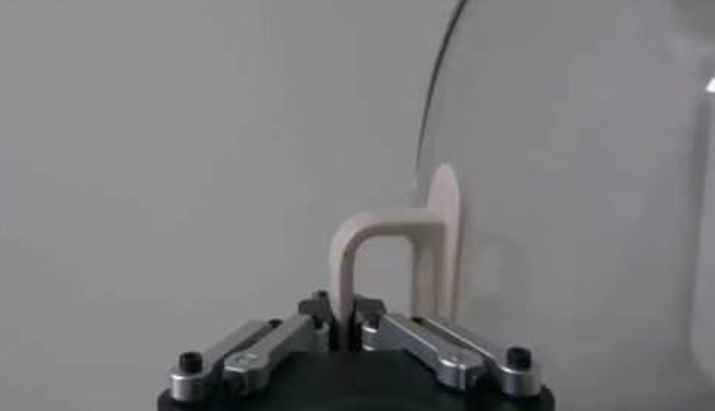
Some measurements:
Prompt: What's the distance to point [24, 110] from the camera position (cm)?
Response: ~55.0 centimetres

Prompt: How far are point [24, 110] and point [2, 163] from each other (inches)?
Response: ~2.9 inches

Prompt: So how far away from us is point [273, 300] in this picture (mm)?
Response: ~610 millimetres

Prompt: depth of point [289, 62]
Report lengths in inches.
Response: ~20.9 inches

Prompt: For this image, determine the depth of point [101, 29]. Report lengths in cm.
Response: ~52.4 centimetres

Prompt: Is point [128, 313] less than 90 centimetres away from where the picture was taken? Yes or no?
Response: yes

